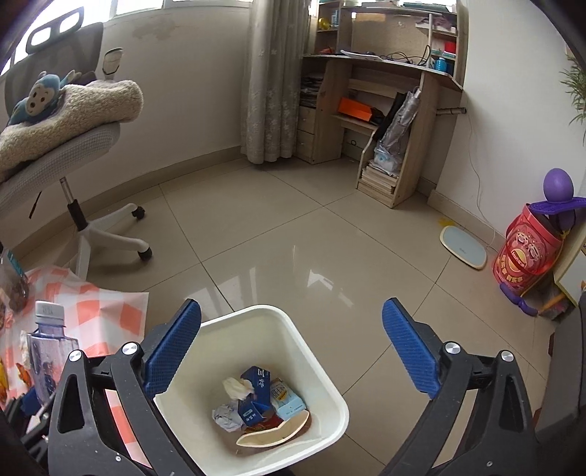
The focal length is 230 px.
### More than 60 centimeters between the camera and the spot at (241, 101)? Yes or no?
yes

